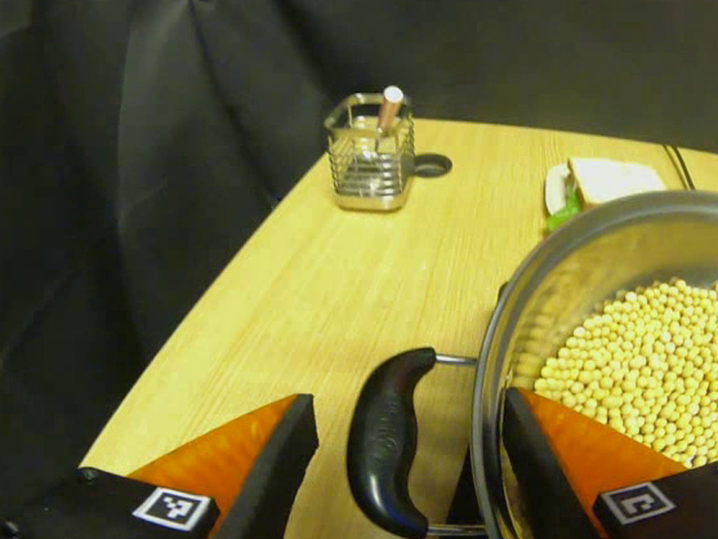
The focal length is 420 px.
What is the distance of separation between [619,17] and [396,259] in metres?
0.474

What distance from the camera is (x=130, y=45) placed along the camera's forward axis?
0.491 meters

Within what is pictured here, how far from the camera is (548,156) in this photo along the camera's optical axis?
1.602 ft

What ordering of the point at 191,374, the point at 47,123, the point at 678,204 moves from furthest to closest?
1. the point at 47,123
2. the point at 191,374
3. the point at 678,204

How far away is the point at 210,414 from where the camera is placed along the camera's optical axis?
282 millimetres

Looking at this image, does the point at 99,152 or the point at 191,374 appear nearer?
the point at 191,374

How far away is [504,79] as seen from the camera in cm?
51.3

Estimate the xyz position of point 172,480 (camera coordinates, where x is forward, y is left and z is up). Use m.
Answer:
(0.083, 0.047, -0.061)

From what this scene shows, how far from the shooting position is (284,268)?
0.392 meters

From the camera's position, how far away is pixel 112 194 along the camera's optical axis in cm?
56.3

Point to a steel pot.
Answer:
(602, 250)

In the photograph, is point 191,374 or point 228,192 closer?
point 191,374

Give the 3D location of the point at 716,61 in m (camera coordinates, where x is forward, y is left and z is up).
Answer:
(0.334, -0.494, 0.309)

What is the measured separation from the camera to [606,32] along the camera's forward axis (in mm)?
391

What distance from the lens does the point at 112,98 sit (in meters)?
0.502

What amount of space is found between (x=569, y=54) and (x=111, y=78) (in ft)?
2.237

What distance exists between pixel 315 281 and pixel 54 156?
0.442 meters

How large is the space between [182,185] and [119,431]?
52.5 centimetres
